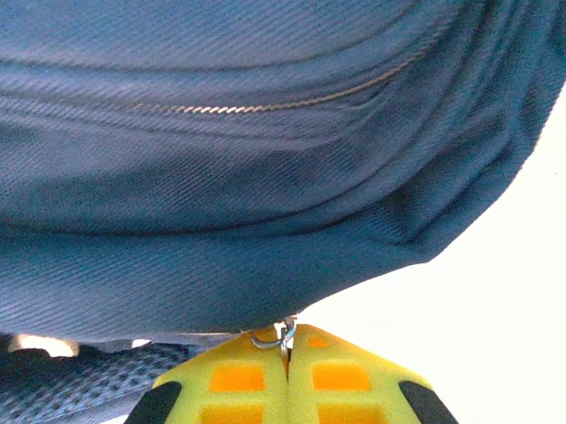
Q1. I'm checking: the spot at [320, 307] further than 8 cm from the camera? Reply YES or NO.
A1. YES

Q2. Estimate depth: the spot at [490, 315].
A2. 15.0 cm

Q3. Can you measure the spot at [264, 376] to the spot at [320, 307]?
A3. 8.6 cm

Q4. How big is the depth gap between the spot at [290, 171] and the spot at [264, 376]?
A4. 2.2 cm

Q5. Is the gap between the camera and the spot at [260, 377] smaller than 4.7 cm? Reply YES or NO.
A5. NO

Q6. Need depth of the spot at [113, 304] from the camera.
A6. 8.3 cm

